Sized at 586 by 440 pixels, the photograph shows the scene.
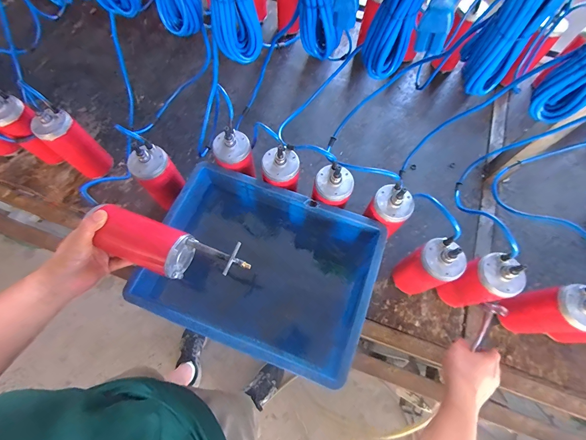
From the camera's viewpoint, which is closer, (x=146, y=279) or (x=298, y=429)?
(x=146, y=279)

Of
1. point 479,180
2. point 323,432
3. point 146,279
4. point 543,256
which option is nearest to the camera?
point 146,279

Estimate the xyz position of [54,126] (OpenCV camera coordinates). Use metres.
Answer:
(-0.471, -0.185, 0.570)

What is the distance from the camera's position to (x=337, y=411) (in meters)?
1.21

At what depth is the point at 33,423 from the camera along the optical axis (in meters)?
0.26

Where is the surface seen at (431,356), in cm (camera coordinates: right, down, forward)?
(28.2, 27.7, 58.6)

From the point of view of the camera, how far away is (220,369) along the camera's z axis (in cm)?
128.2

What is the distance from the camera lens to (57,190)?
2.337 feet

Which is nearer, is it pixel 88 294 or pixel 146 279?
pixel 146 279

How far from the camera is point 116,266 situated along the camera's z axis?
1.669 ft

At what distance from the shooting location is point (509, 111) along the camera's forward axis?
819 millimetres

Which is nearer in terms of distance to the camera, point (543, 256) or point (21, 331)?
point (21, 331)

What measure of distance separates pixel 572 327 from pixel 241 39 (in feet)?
2.39

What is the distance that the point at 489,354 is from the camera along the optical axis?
0.49 meters

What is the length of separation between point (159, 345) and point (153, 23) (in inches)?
48.76

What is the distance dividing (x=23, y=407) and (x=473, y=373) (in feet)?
1.87

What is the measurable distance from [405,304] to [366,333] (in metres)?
0.11

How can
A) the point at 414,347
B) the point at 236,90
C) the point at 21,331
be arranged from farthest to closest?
the point at 236,90, the point at 414,347, the point at 21,331

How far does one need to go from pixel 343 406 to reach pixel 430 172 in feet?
3.40

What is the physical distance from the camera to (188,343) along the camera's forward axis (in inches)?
47.56

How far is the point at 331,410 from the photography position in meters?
1.22

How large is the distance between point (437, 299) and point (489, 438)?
99.8 cm

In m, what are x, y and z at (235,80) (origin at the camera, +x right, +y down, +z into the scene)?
(-0.166, -0.405, 0.835)
